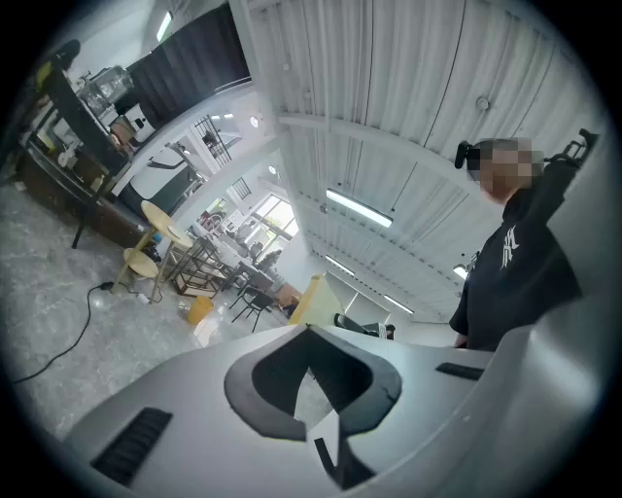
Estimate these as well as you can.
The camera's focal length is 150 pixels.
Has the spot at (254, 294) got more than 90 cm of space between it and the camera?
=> Yes
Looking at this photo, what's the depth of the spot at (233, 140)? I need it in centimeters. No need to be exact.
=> Looks like 622 cm.
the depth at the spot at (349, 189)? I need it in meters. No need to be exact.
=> 2.32 m, roughly.
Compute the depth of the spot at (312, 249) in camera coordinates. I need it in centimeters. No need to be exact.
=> 520 cm or so.
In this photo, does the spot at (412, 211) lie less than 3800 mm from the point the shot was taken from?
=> Yes
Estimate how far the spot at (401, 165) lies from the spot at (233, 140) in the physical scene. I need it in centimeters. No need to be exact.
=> About 851 cm apart.
